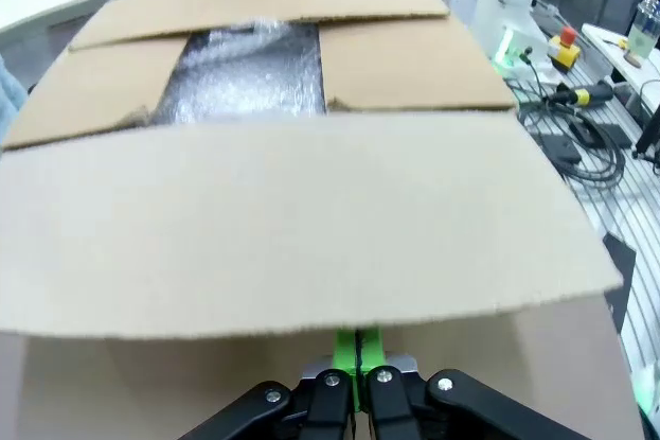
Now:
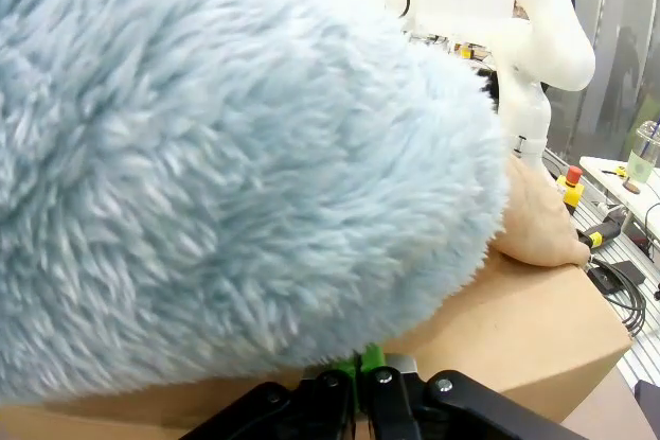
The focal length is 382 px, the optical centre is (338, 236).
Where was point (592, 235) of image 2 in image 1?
[578, 91]
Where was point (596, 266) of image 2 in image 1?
[581, 121]
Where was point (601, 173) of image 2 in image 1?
[601, 42]
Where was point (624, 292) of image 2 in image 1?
[605, 148]
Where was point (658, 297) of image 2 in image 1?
[636, 156]
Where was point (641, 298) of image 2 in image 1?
[621, 157]
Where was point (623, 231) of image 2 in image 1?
[616, 97]
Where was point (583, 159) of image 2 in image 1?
[585, 27]
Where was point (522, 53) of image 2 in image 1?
out of view
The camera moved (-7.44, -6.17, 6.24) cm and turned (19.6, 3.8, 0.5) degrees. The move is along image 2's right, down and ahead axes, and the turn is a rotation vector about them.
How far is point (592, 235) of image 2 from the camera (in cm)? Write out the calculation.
Same point in image 1: (578, 91)
Lens distortion: too large to triangulate
Depth by eye ≈ 65.0 cm
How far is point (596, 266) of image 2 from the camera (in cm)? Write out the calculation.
Same point in image 1: (581, 121)
Lens distortion: too large to triangulate
Depth by eye ≈ 61.4 cm
